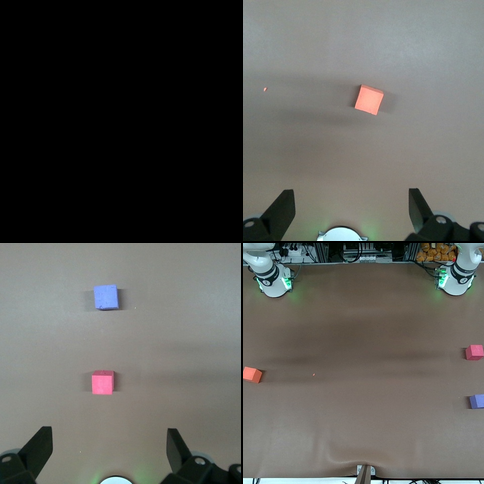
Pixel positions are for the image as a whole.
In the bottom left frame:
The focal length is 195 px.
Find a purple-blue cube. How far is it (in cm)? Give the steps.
Pixel: (106, 297)
Edge pixels: (105, 285), (107, 309)
Size in the image = √((107 − 105)² + (309 − 285)²) = 24 px
Physical size ≈ 6.4 cm
Distance from the camera = focal length × physical size / size in the image = 195 × 6.4 / 24 = 52.0 cm
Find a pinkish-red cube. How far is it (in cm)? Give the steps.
Pixel: (103, 383)
Edge pixels: (102, 370), (102, 394)
Size in the image = 394 − 370 = 24 px
Physical size ≈ 7.6 cm
Distance from the camera = focal length × physical size / size in the image = 195 × 7.6 / 24 = 61.8 cm
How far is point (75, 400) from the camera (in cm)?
65.6
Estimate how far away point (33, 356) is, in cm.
62.8
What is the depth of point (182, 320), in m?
0.587
